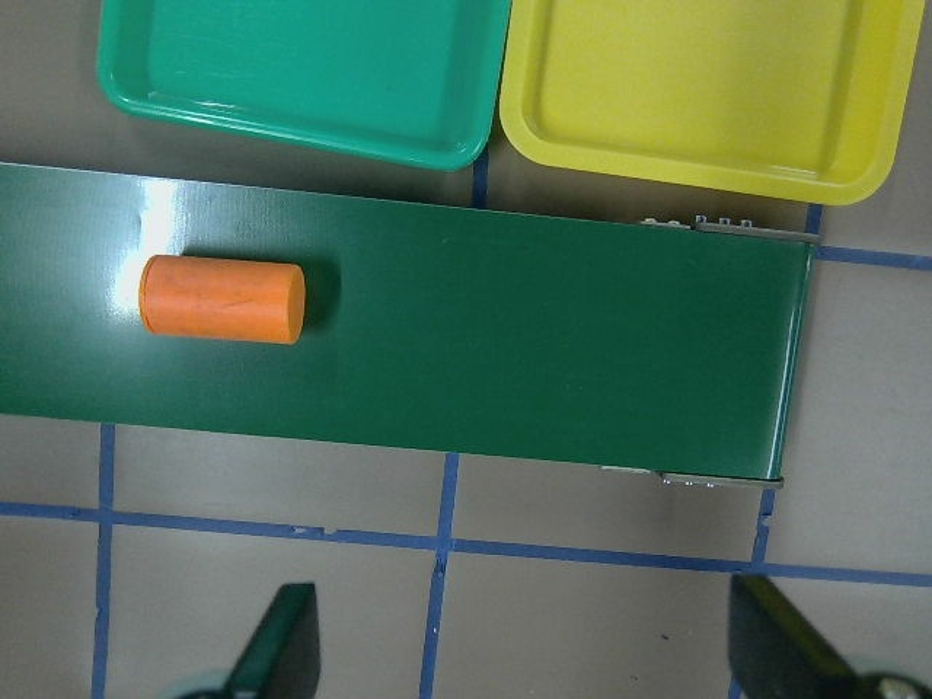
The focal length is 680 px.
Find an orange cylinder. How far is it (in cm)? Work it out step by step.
Pixel: (195, 297)
Edge pixels: (138, 293), (303, 305)
Size in pixels = √((303 - 138)² + (305 - 293)²) = 165 px
Real size ≈ 9.0 cm
Distance = focal length × real size / size in pixels = 680 × 9.0 / 165 = 37.1 cm
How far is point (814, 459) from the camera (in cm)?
50.4
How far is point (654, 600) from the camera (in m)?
0.517
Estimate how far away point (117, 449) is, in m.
0.488
